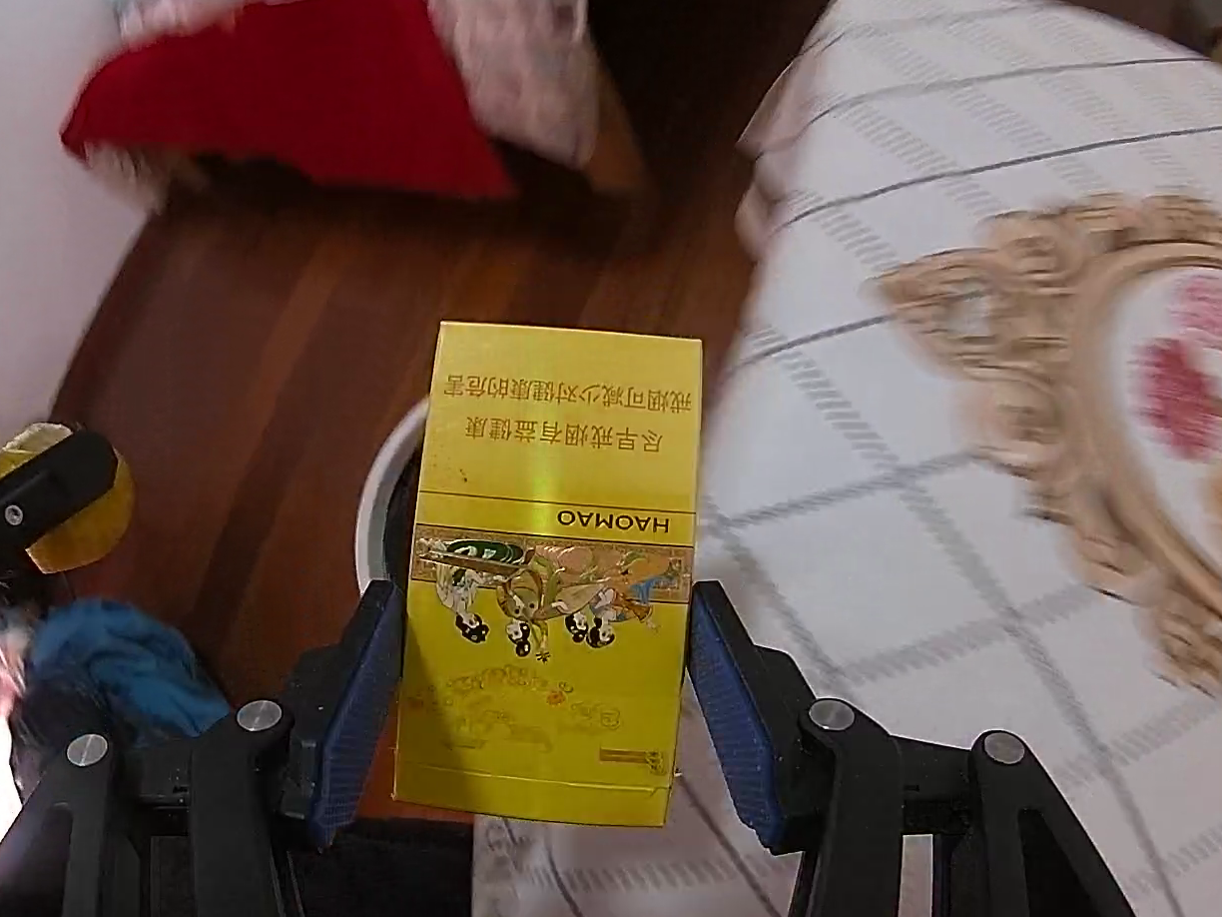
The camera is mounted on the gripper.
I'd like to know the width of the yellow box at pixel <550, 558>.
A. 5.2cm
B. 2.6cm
A
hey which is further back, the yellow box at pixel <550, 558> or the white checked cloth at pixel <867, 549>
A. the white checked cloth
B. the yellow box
A
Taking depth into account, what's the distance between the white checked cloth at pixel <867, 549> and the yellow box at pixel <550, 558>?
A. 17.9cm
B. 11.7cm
B
